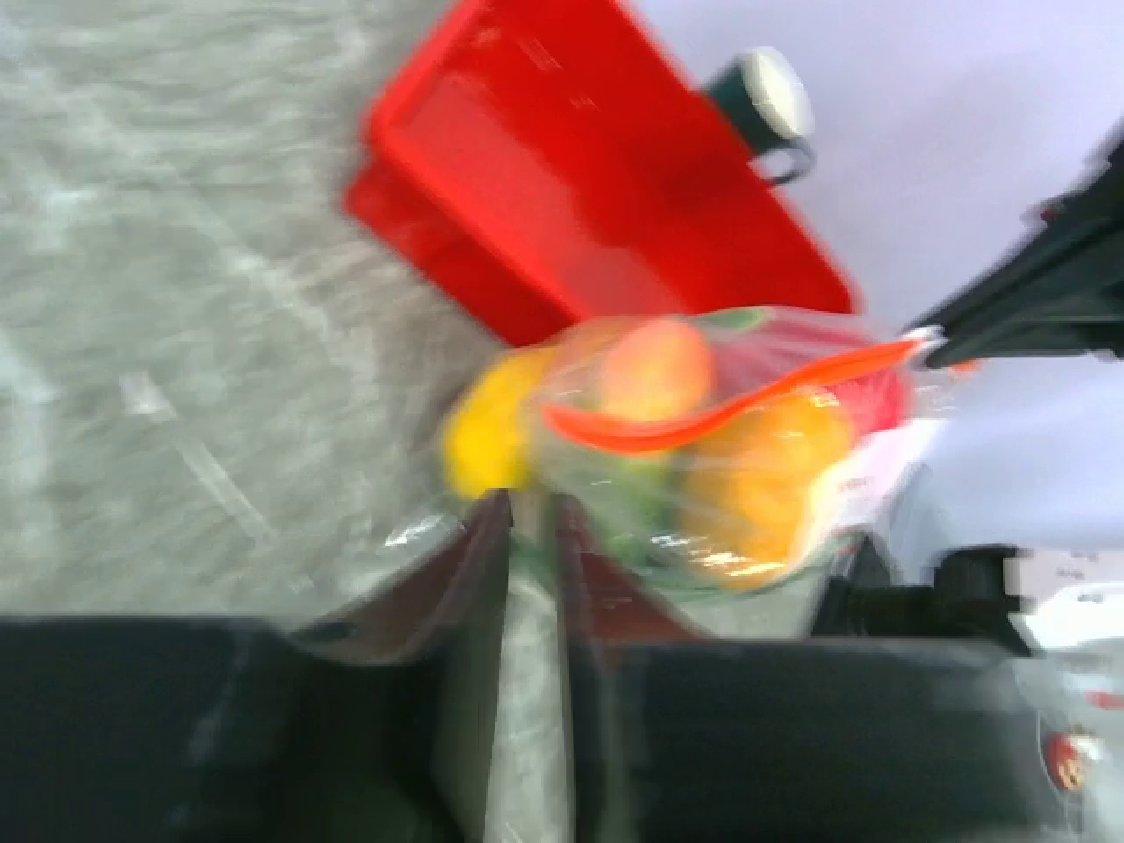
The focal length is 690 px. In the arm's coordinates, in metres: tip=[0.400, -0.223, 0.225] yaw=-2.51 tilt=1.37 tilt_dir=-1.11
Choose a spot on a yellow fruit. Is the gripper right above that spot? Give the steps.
Yellow fruit: at (485, 448)
Where the gripper would land: (240, 616)
Error right in the image ≈ 0.070 m
Error up in the image ≈ 0.074 m
Image right, in the arm's axes = (cos(yaw), sin(yaw)) = (cos(-2.51), sin(-2.51)) = (-0.807, -0.590)
Image up, in the arm's axes = (-sin(yaw), cos(yaw)) = (0.590, -0.807)
Move = error right · image right + error up · image up = 0.070 · (-0.807, -0.590) + 0.074 · (0.590, -0.807) = (-0.013, -0.101) m
Target = tip + move = (0.400, -0.223) + (-0.013, -0.101) = (0.387, -0.324) m
Length of the move = √((-0.013)² + (-0.101)²) = 0.102 m
Lined up (within 0.02 m)? 0.102 ≥ 0.02, so no
